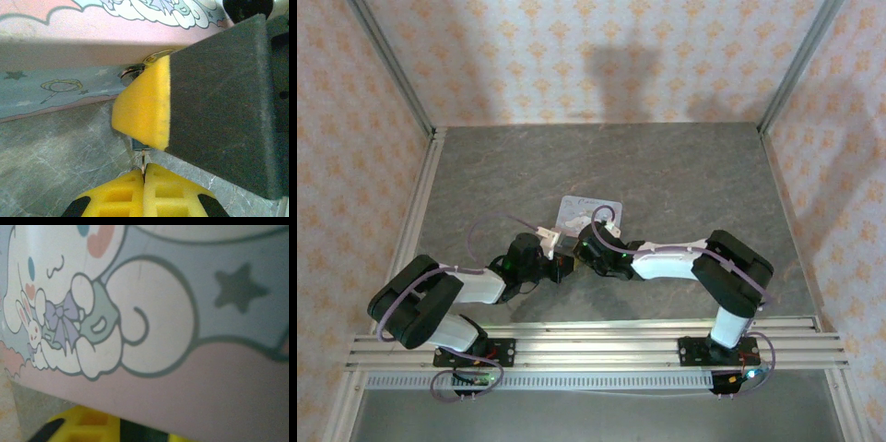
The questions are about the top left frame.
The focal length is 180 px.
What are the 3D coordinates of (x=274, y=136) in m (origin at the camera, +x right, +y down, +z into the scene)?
(0.036, 0.008, 0.049)

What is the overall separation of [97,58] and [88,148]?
71mm

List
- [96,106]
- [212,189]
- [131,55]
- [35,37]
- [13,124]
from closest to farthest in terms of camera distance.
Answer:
1. [35,37]
2. [131,55]
3. [13,124]
4. [96,106]
5. [212,189]

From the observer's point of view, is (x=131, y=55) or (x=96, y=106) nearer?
(x=131, y=55)

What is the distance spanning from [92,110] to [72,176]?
0.045 meters

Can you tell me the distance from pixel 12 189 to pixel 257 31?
0.121m

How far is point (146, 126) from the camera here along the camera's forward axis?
6.7 centimetres

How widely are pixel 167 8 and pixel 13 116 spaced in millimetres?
94

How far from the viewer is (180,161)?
15.5cm

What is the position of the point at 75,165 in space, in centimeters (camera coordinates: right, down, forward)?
(-4.1, 3.4, 10.7)

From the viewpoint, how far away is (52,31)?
0.151ft

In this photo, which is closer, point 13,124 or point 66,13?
point 66,13

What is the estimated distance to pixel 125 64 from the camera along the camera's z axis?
7.4 centimetres

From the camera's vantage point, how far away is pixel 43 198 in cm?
9.3

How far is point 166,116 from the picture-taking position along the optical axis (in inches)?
2.44

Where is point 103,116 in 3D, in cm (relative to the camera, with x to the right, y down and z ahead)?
(-2.8, 0.5, 12.9)

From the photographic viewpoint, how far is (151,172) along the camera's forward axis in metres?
0.078

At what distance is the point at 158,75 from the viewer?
0.212 ft

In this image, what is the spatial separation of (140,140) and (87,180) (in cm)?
6.0

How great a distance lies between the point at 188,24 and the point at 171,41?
2.0 centimetres

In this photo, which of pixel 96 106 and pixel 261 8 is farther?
pixel 96 106

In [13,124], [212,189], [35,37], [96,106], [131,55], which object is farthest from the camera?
[212,189]

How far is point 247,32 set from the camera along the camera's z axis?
0.050 meters
